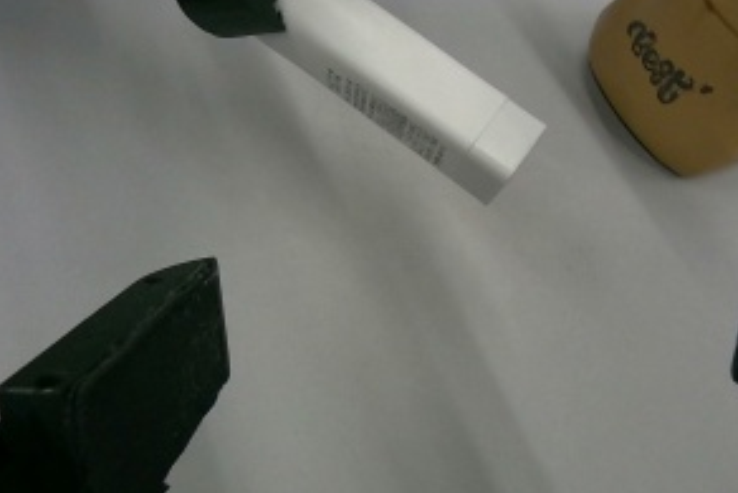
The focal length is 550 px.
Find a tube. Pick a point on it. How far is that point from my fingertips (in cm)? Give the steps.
Where the fingertips would meet: at (472, 271), depth ≈ 11.2 cm
Tube: at (438, 107), depth ≈ 12.7 cm
Ahead = object depth − fingertip depth = 12.7 − 11.2 = 1.5 cm
Right of the fingertips ≈ -0.7 cm
Down from the fingertips ≈ -3.7 cm
Distance = √(ahead² + right² + down²) = √(1.5² + (-0.7)² + (-3.7)²) = 4.1 cm
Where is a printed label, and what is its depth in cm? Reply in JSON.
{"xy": [390, 120], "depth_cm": 13.4}
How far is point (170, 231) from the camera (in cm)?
16.4
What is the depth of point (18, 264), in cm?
15.1
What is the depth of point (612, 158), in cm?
20.9
